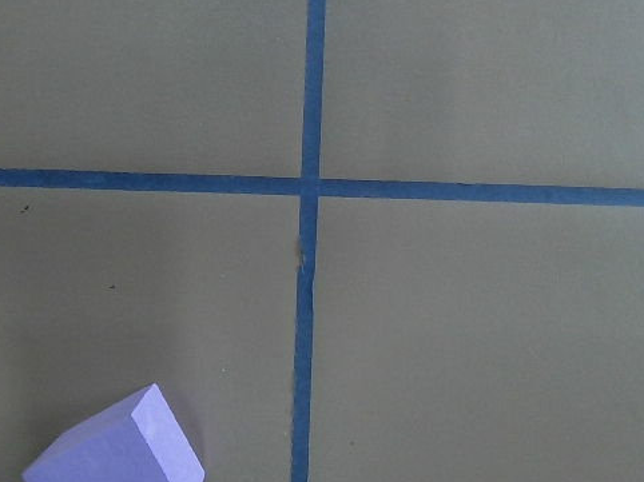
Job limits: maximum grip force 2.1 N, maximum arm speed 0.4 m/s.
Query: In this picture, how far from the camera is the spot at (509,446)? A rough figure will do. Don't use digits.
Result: Thirty-six centimetres
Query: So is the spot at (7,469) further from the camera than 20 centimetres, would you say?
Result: Yes
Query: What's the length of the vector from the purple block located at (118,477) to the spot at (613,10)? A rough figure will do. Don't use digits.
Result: Thirty-seven centimetres
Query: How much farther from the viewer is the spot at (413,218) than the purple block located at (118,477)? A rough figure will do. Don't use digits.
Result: Seven centimetres
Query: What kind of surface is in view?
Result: It is a flat, plain grey surface.
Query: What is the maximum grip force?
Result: The maximum grip force is 2.1 N.
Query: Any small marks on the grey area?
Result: Yes, there are a few small dark specks on it.
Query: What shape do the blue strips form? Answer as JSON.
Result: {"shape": "cross"}
